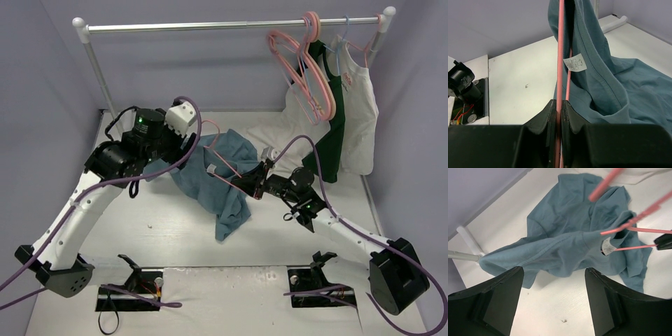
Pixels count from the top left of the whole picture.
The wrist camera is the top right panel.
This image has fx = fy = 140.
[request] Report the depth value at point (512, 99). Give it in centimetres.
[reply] approx. 47.0 centimetres
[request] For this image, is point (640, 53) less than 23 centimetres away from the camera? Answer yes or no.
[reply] no
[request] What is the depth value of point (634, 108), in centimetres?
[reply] approx. 33.8 centimetres
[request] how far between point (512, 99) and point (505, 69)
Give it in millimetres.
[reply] approx. 180 millimetres
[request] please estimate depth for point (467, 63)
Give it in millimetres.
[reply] approx. 669 millimetres
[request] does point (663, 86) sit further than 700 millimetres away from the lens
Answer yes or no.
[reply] no
